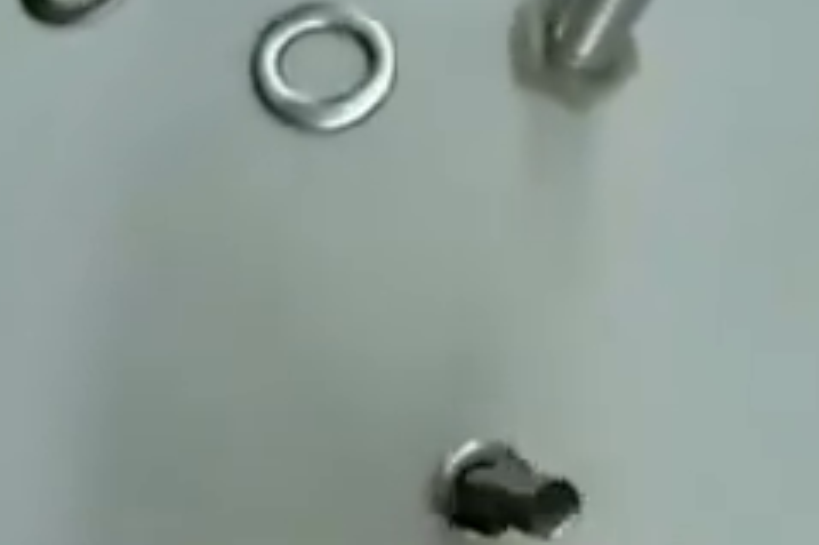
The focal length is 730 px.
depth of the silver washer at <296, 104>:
16.6 centimeters
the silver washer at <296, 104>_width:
3.3 centimeters
